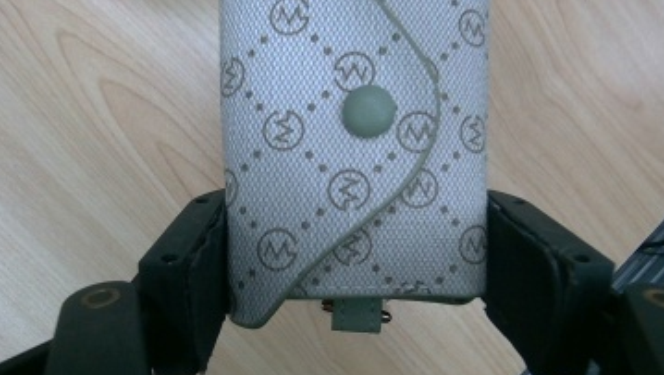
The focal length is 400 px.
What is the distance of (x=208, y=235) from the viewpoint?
3.04 inches

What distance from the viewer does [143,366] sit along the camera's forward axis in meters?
0.05

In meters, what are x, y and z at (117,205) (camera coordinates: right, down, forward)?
(-0.102, 0.009, 0.187)

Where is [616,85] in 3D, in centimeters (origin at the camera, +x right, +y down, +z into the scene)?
(16.9, -6.1, 24.2)

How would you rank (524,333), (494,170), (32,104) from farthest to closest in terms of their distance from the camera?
(494,170)
(32,104)
(524,333)

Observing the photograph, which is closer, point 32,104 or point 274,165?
point 274,165

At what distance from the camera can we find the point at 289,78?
0.08m

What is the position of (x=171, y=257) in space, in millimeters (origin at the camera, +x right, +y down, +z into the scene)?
(-28, 12, 68)

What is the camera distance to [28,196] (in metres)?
0.18

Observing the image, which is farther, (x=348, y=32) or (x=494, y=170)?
(x=494, y=170)

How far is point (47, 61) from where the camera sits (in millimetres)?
181

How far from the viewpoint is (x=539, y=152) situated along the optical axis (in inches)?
9.15

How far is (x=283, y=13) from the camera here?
0.08 meters

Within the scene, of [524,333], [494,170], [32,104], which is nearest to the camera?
[524,333]

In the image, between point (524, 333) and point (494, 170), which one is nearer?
point (524, 333)

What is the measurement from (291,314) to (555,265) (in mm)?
156

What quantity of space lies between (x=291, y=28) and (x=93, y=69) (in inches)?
5.91

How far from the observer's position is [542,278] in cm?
7.2

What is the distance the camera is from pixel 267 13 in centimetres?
8.0

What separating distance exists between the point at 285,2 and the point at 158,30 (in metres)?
0.14

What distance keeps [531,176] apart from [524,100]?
4.3cm

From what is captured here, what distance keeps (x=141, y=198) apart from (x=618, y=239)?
10.62 inches

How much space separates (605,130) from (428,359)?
0.557 feet
